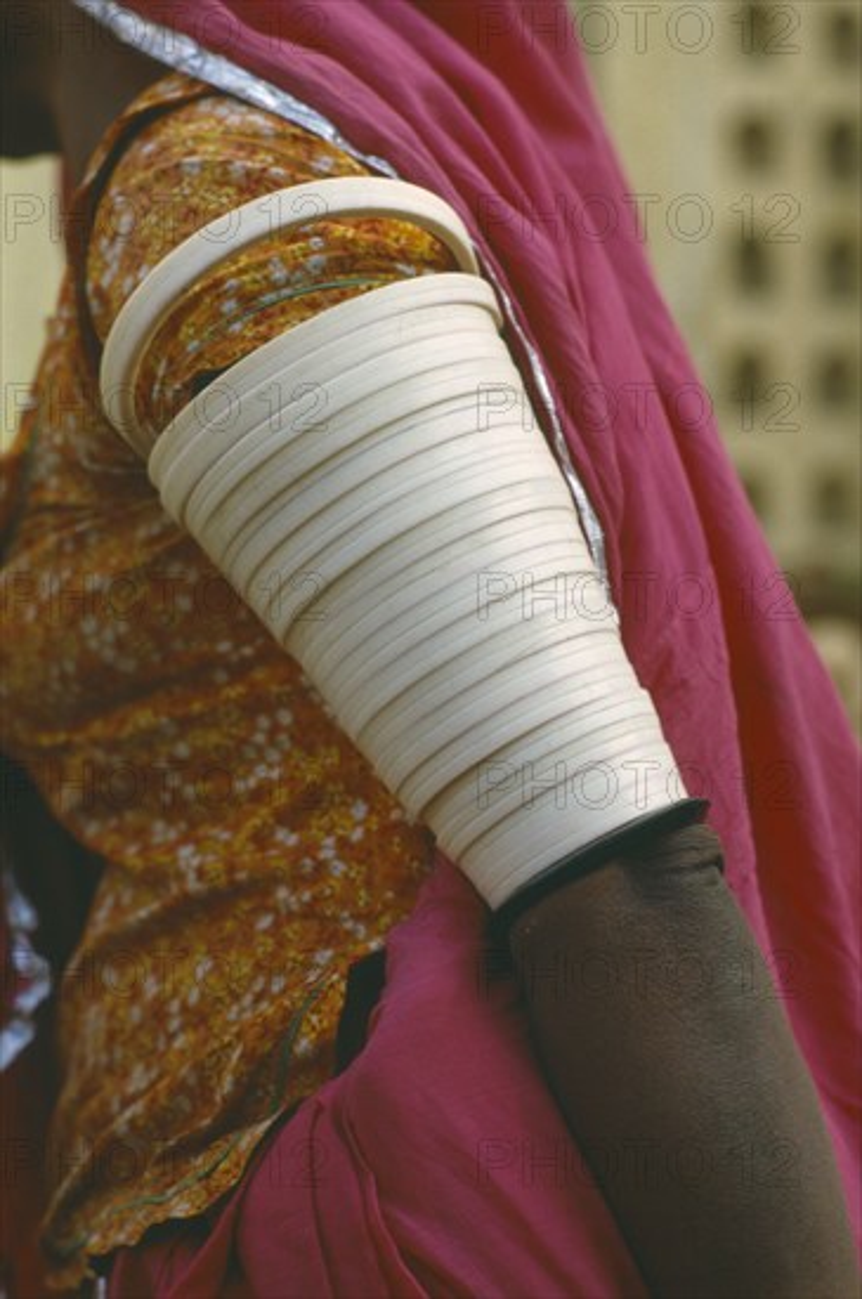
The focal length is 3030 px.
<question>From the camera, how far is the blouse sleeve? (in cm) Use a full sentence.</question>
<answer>The camera's distance to the blouse sleeve comes out to 98.5 centimetres.</answer>
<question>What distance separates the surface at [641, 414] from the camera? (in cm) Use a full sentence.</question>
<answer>The distance between the lens and the surface at [641, 414] is 112.3 centimetres.</answer>
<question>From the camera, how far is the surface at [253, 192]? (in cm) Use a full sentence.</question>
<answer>From the lens, the surface at [253, 192] is about 100.3 centimetres away.</answer>
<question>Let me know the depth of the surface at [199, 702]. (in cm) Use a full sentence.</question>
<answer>The range from the camera to the surface at [199, 702] is 111.9 centimetres.</answer>
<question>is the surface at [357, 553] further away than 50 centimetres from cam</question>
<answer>Yep</answer>
